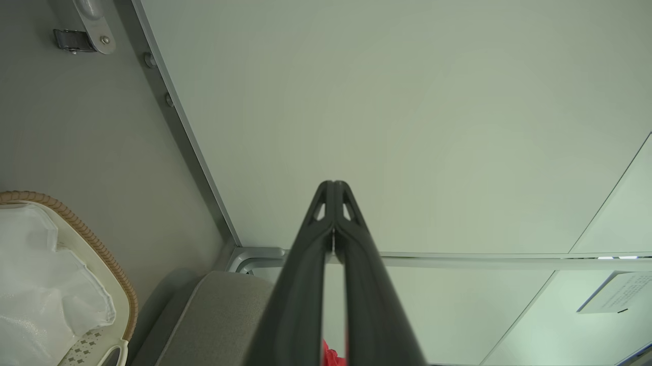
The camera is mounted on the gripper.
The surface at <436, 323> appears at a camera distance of 109.1cm.
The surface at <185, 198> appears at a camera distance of 72.9cm.
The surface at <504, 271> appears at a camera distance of 82.5cm.
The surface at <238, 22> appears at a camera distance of 48.9cm.
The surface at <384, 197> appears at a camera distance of 71.5cm.
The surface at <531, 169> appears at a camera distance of 59.4cm.
